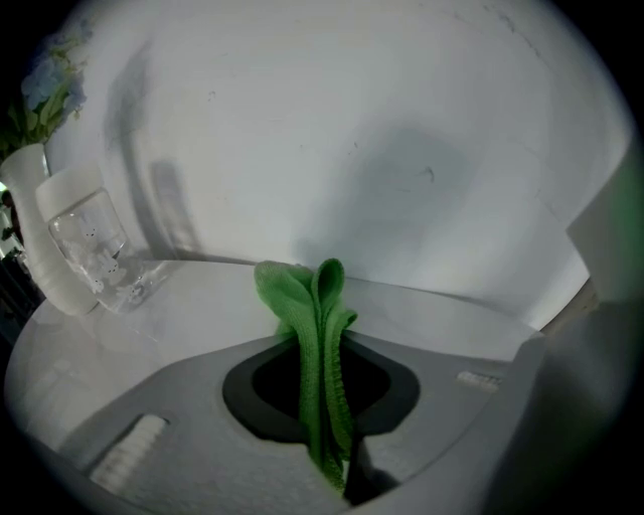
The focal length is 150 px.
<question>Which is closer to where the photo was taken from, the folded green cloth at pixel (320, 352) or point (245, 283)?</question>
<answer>folded green cloth at pixel (320, 352)</answer>
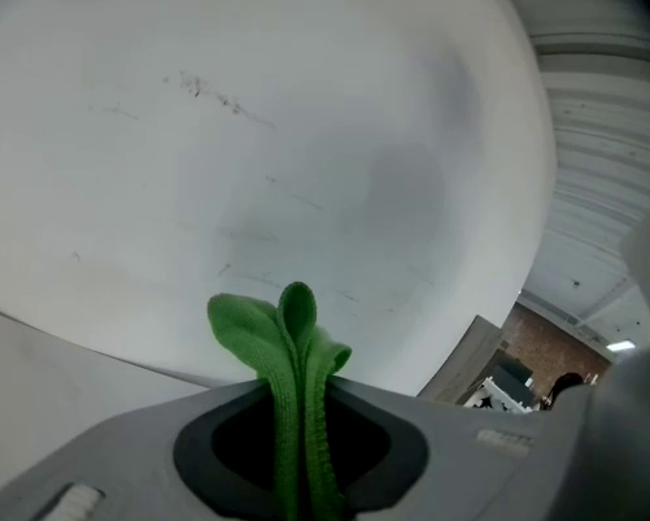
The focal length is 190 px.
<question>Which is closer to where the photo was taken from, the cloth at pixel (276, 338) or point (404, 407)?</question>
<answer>point (404, 407)</answer>
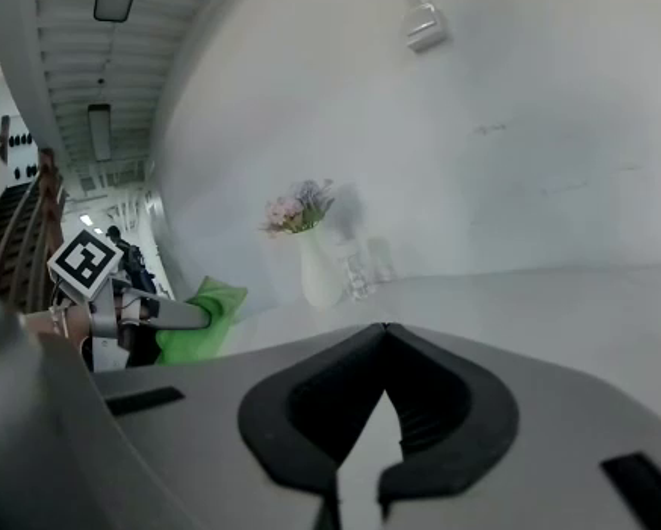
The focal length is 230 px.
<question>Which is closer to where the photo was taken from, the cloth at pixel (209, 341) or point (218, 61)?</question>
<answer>cloth at pixel (209, 341)</answer>
